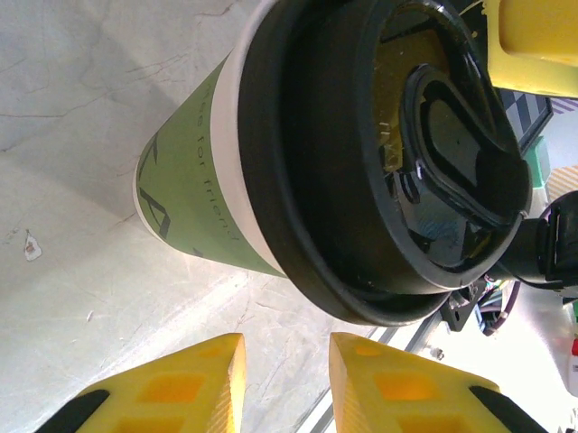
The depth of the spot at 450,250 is 8.0 centimetres.
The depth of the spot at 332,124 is 6.2 centimetres.
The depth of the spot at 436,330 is 32.6 centimetres.
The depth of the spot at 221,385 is 6.5 centimetres.
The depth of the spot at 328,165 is 6.5 centimetres.
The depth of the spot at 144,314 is 16.0 centimetres.
